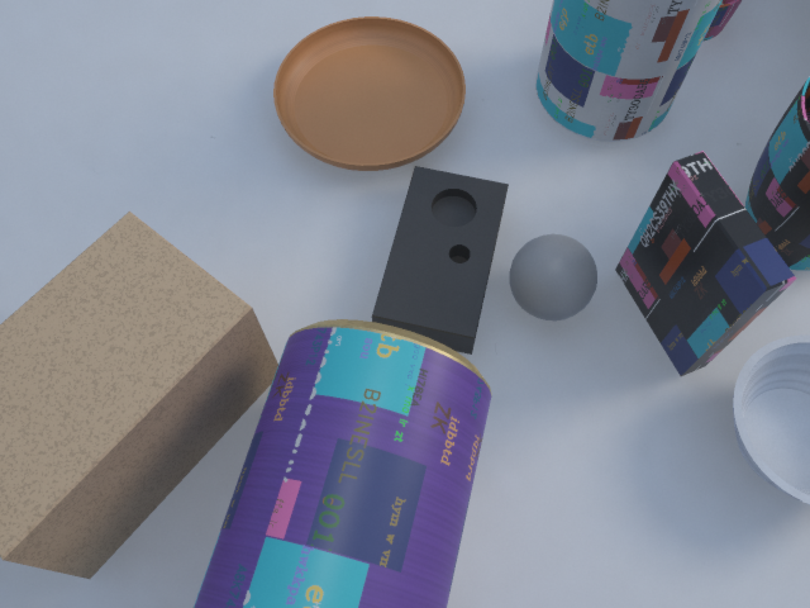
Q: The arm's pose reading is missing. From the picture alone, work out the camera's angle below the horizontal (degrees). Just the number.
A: 64
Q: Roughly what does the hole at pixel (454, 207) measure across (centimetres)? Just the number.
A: 1.9
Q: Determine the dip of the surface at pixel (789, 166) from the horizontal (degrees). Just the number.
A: 88
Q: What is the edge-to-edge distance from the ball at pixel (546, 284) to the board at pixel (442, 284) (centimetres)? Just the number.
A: 0.8
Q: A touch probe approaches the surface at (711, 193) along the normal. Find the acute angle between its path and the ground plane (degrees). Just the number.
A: 90
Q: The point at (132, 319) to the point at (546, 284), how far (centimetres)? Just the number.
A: 14.9
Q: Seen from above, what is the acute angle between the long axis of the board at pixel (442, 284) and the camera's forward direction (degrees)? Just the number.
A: 14
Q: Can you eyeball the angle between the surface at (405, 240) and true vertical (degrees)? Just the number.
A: 90
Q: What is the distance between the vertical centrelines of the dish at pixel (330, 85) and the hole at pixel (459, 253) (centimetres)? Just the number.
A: 10.0
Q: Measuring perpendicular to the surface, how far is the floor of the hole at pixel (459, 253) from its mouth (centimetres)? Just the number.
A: 1.0
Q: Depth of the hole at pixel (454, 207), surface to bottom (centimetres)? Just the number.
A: 0.6
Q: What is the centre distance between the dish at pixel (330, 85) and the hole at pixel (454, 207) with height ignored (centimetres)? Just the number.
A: 7.9
